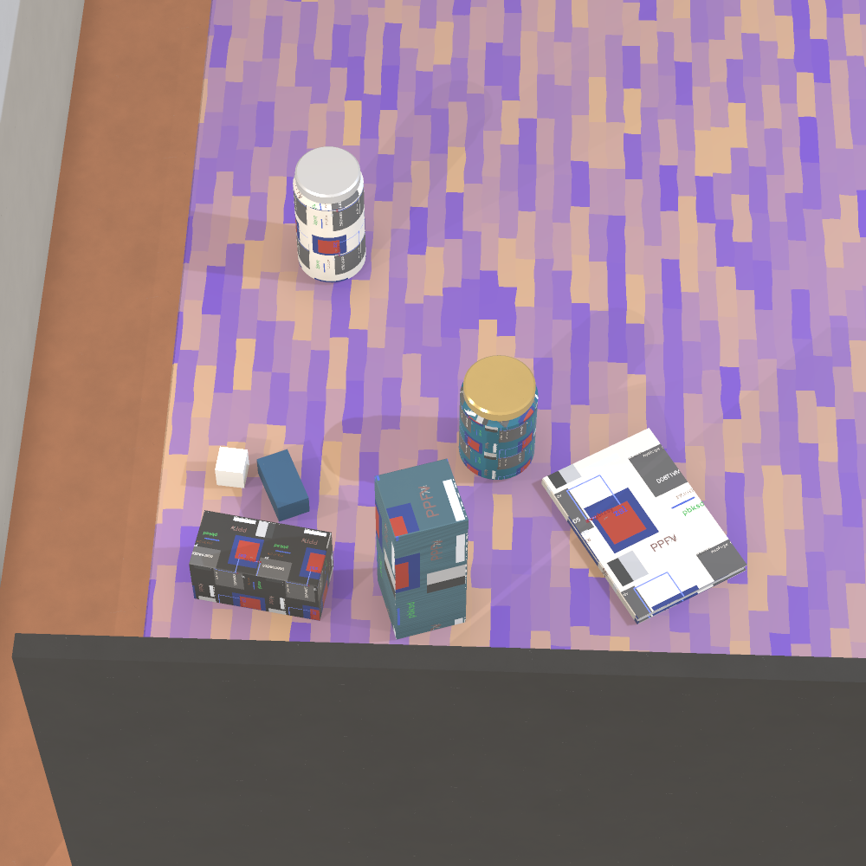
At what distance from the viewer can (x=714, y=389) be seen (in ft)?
8.793

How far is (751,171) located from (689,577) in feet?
1.773

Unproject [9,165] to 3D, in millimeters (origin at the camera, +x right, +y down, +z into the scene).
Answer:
(-540, -341, 3227)

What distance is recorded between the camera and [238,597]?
251.9cm

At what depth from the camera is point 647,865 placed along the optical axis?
2122 millimetres

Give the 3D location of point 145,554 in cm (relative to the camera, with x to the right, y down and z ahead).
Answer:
(-37.2, 15.7, 326.9)

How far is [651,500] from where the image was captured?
8.501ft

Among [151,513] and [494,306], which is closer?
[494,306]

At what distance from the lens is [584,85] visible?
2.911 meters

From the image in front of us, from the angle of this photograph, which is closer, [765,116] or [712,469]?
[712,469]

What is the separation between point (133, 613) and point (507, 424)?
0.864 metres

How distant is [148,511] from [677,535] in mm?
963

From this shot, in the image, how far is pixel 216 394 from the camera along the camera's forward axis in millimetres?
2675

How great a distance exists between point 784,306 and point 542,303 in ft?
0.859

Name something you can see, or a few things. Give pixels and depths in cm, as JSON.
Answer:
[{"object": "box", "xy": [421, 548], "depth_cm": 237.9}, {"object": "block", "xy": [283, 485], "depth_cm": 258.1}]

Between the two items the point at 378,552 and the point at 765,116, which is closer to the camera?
the point at 378,552

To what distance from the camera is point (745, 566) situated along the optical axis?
256.2 centimetres

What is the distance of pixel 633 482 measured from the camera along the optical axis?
2603 mm
